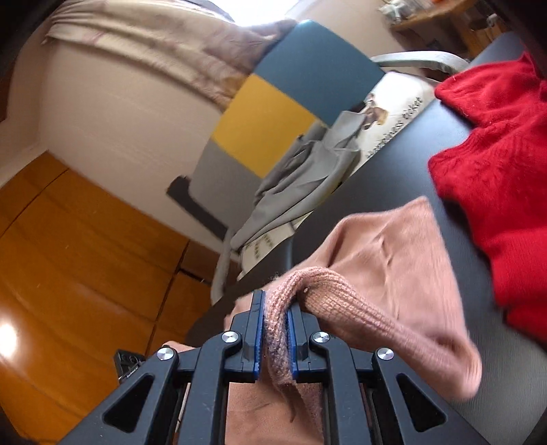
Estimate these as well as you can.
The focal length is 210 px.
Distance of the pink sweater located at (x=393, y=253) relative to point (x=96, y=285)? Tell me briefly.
About 55.7 inches, straight-line.
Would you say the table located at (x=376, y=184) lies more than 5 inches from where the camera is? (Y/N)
Y
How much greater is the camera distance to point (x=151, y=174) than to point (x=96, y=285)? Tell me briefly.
Looks like 12.4 inches.
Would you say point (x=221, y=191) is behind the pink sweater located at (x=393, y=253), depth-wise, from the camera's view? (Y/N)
Y
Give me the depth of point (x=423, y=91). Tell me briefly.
Its depth is about 8.9 inches.
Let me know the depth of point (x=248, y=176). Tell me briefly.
Roughly 37.6 inches.
